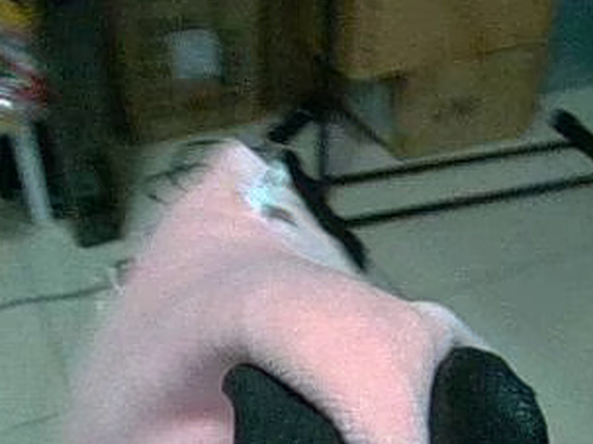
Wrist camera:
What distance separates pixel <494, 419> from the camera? I'd say 7 cm.
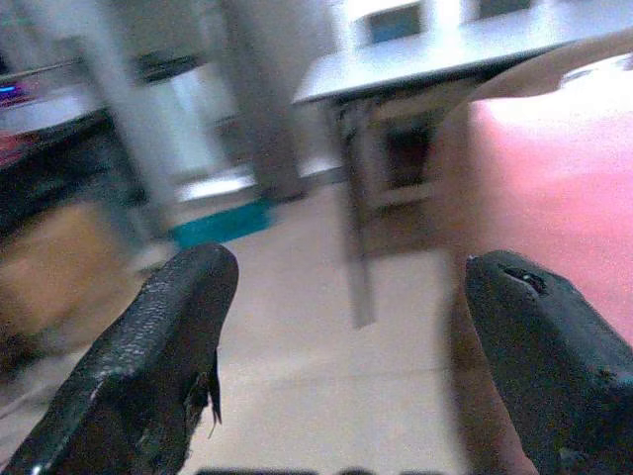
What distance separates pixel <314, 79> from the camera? I'd say 100 cm.
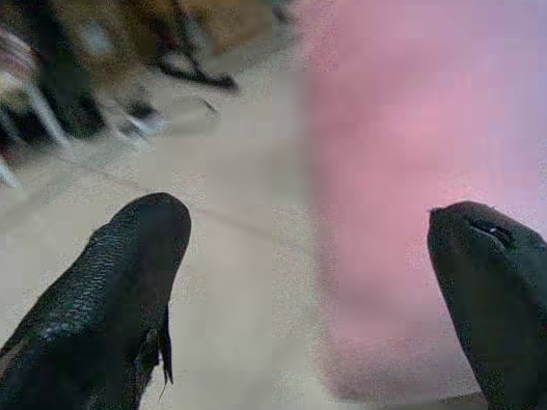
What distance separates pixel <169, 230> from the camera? I'd say 9 cm.
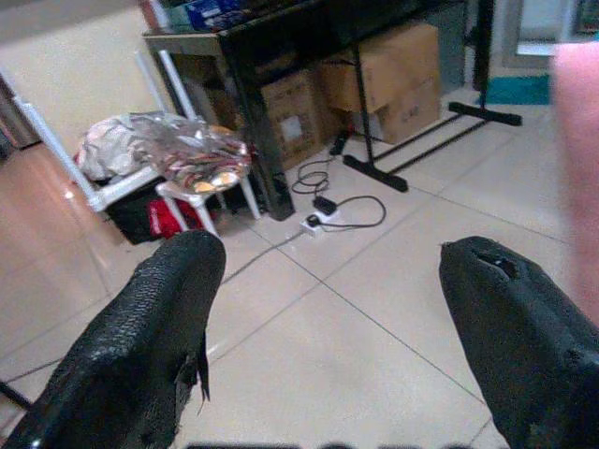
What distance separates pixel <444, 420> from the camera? I'd say 79 cm.
